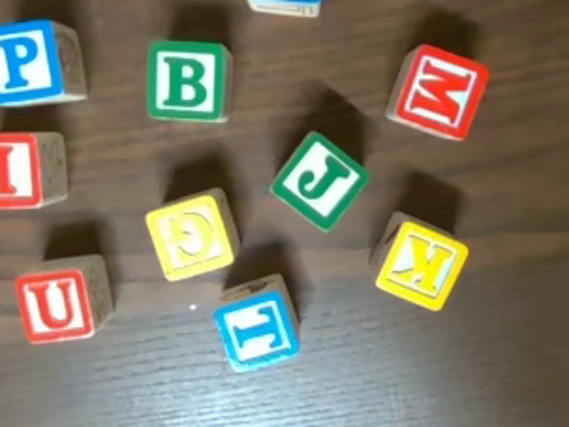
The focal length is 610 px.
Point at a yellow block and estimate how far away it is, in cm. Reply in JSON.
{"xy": [429, 254], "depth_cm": 25.1}
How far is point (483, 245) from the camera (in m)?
0.281
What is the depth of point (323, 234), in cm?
28.2
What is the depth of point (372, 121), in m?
0.272
